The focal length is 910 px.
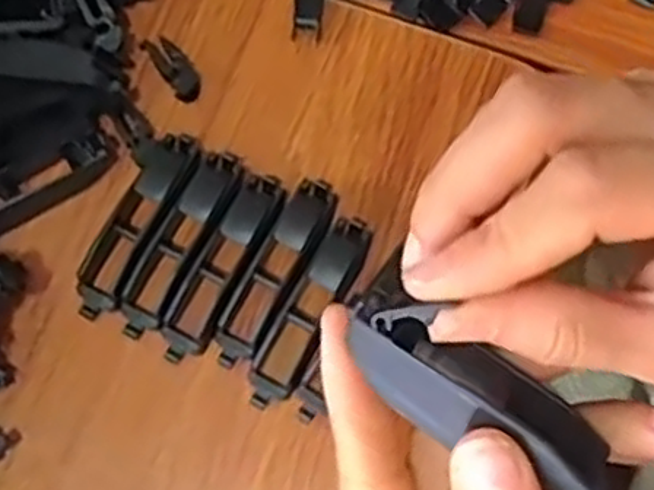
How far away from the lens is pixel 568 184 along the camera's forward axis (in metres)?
0.176

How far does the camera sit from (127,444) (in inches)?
13.41

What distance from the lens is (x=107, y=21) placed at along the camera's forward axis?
1.179ft

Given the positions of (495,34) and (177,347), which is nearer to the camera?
(177,347)

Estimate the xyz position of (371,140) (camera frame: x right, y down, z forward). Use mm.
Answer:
(18, -42, 367)

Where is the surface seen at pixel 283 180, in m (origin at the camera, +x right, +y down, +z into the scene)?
(-0.017, -0.026, 0.365)

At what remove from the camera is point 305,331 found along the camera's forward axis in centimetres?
33.9

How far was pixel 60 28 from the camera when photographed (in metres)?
0.357

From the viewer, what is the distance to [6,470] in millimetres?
339

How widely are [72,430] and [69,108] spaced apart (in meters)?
0.122

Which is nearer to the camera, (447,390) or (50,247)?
(447,390)

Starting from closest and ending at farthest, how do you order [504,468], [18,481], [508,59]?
[504,468]
[18,481]
[508,59]

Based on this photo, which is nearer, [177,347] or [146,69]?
[177,347]

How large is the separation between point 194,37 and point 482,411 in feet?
0.782

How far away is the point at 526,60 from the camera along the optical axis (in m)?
0.377

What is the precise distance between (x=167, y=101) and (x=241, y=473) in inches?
5.97

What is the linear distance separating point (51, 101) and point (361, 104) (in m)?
0.120

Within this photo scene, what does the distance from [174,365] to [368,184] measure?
0.104 m

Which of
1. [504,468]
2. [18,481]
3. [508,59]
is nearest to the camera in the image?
[504,468]

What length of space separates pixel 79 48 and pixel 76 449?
0.151 meters

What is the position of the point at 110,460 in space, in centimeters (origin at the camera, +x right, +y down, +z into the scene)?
(-8.0, 8.0, 33.9)

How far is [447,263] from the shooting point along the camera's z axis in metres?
0.191

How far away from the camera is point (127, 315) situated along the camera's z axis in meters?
0.347
